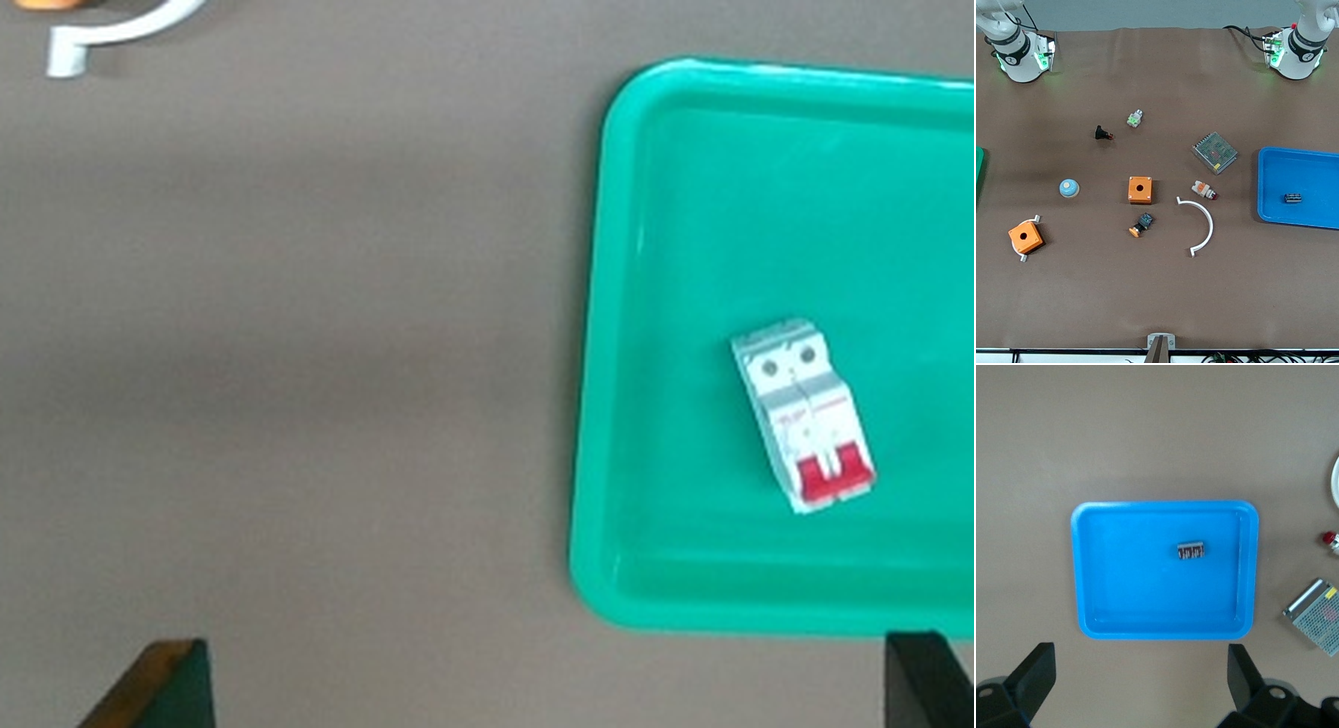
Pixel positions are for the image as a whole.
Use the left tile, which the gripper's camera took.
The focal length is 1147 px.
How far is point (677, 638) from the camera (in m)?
0.560
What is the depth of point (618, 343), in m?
0.500
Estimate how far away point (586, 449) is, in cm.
50.8
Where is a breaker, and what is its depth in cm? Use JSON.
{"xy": [801, 417], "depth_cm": 47.5}
